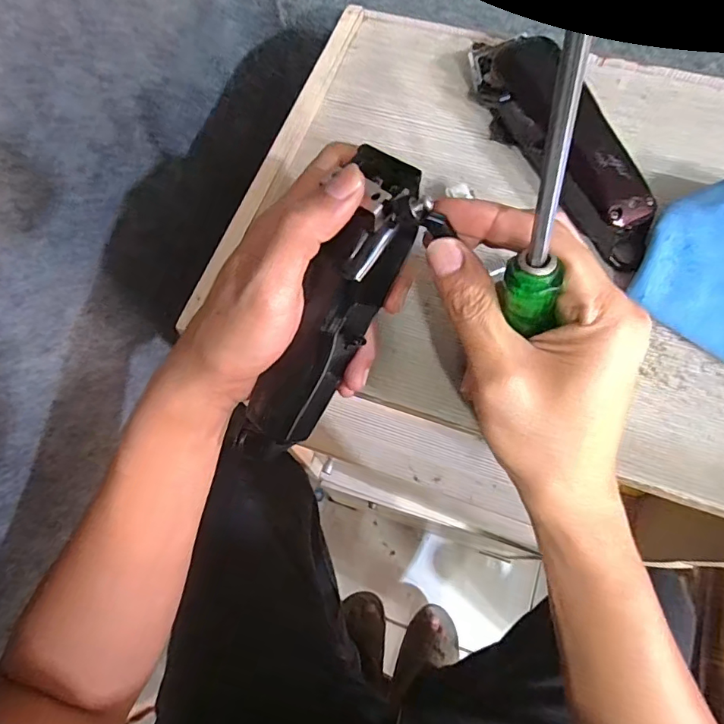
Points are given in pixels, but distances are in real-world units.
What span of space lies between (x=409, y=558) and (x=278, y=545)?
1.816 feet

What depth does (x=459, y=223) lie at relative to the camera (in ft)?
0.71

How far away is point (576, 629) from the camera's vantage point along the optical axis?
24.4 cm

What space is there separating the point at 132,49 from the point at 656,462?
0.46 meters

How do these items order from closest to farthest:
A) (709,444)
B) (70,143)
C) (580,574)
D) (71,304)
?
(580,574) → (709,444) → (70,143) → (71,304)

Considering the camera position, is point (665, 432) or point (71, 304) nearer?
point (665, 432)

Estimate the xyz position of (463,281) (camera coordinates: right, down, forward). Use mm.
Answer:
(44, -35, 218)

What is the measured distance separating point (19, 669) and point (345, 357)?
0.28 metres

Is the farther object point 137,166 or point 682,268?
point 137,166

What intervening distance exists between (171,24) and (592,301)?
0.43 metres

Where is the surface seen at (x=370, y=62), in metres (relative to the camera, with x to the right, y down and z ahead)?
(0.007, -0.227, 0.379)

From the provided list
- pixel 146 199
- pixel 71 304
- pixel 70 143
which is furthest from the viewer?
pixel 146 199

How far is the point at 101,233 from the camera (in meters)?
0.41

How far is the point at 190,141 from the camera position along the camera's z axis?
487 mm

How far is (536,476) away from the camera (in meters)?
0.22

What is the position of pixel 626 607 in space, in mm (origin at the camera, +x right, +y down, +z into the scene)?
(119, 111, 226)

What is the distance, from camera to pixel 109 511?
0.28 metres

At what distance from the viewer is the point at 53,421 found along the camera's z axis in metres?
0.42

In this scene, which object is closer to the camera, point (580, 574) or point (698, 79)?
point (580, 574)

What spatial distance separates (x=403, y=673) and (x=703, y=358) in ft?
2.63

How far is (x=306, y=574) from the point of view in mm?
604

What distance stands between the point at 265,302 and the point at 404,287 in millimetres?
77

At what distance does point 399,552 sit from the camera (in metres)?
1.10
